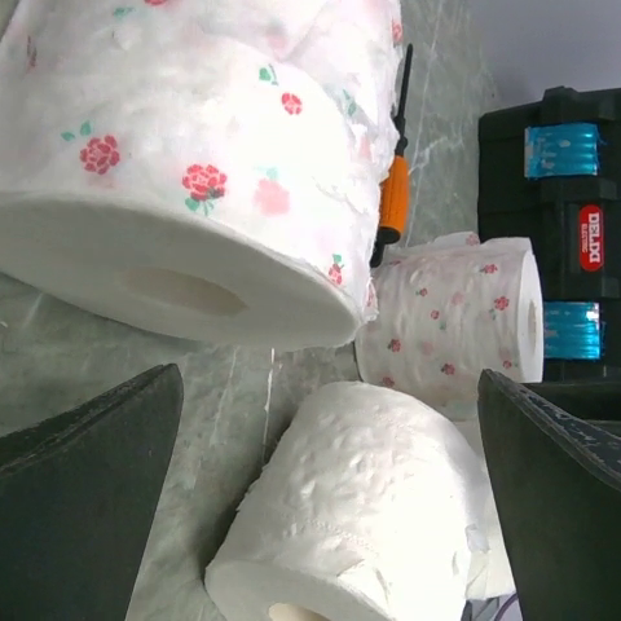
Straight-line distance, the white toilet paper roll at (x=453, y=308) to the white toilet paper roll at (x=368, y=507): 17 centimeters.
